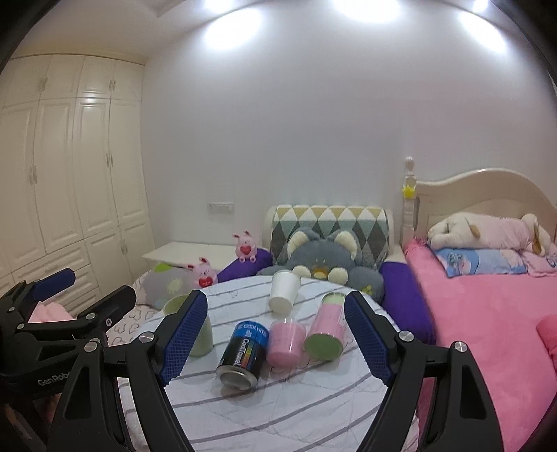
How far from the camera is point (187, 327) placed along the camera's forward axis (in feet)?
0.28

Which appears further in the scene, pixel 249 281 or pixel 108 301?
pixel 249 281

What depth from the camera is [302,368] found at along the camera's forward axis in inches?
12.10

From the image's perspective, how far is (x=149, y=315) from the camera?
109.1 cm

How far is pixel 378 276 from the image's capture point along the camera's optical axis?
866 mm

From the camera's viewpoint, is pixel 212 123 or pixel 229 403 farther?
pixel 212 123

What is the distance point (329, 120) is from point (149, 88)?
6.029 feet

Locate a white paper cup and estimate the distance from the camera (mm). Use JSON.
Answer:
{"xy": [284, 296], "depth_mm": 449}

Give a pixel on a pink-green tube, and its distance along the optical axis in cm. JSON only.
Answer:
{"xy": [327, 330], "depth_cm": 31.0}

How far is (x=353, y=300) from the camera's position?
10.2cm

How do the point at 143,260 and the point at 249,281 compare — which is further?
the point at 143,260

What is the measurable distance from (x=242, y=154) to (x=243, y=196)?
0.29 m

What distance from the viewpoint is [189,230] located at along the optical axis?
1.79 m

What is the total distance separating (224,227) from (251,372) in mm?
1445

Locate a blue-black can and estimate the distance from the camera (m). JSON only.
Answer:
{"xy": [244, 353], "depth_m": 0.284}

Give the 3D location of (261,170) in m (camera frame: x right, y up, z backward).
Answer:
(-0.091, 0.446, -1.370)

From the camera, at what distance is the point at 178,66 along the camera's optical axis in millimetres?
1325

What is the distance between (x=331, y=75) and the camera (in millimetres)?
995

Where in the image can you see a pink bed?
(487, 330)

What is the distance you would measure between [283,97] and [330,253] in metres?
1.00

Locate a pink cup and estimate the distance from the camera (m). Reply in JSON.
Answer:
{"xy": [285, 342], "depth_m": 0.308}

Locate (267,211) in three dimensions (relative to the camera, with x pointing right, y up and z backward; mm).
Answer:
(-51, 182, -1452)
